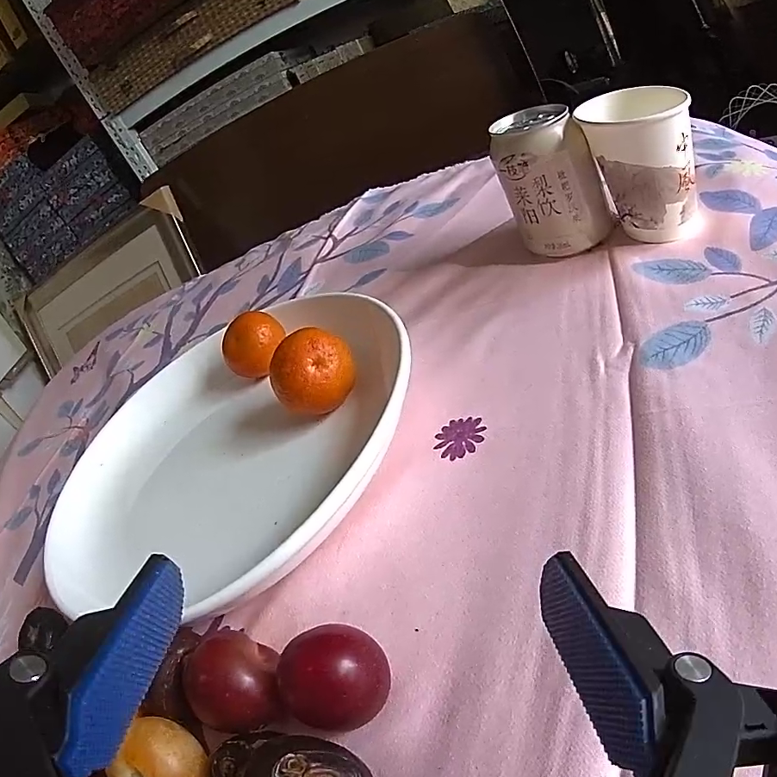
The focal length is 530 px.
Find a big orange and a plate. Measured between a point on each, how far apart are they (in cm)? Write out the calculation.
Big orange: pixel (314, 366), depth ≈ 27.3 cm
Plate: pixel (204, 475), depth ≈ 31.3 cm
Difference across the image ≈ 9.5 cm
Depth difference = 31.3 - 27.3 = 4.0 cm
Total distance = √(difference across the image² + depth difference²) = √(9.5² + 4.0²) = 10.3 cm
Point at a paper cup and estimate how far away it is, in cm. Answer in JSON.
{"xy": [635, 129], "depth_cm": 22.2}
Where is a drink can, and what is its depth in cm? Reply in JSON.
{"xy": [549, 176], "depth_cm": 27.6}
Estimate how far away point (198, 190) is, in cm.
113.0
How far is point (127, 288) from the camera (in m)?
1.237
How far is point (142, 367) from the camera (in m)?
0.513
